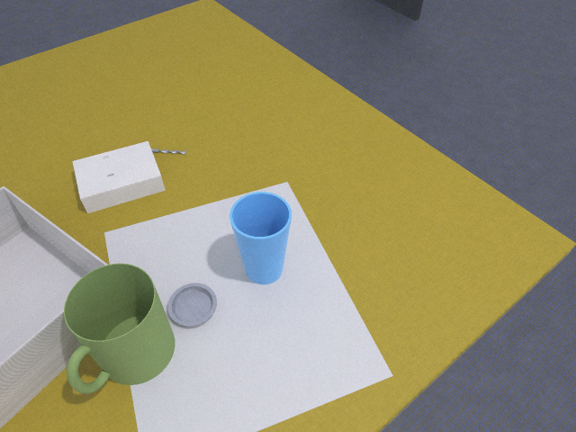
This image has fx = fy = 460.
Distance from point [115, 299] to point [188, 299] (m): 0.088
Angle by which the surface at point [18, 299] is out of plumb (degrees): 90
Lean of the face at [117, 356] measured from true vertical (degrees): 0
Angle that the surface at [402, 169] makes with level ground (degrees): 0
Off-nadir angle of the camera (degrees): 40
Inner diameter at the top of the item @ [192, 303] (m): 0.049
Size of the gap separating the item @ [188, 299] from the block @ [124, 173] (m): 0.176
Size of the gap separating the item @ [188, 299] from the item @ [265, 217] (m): 0.047
